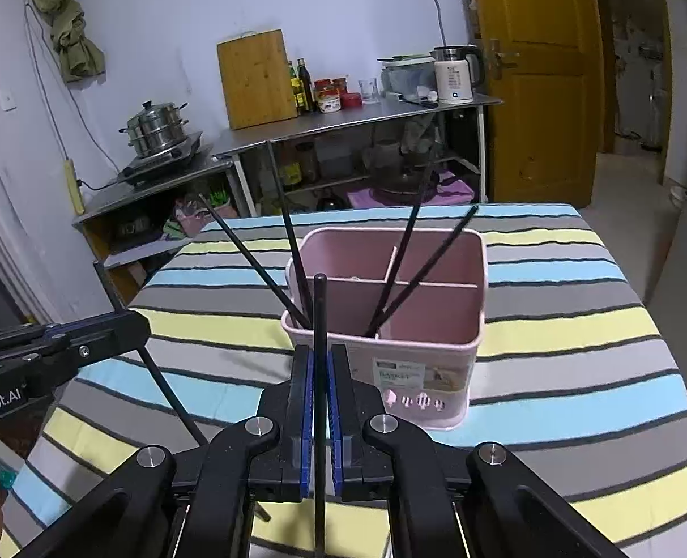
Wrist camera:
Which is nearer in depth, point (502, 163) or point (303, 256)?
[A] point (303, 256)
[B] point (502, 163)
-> A
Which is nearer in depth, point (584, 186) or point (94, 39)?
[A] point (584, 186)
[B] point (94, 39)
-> B
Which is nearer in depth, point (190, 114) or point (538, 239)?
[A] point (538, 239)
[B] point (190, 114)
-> A
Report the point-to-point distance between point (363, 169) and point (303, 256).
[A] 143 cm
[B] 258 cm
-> A
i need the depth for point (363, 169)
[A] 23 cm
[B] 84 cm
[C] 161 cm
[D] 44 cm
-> C
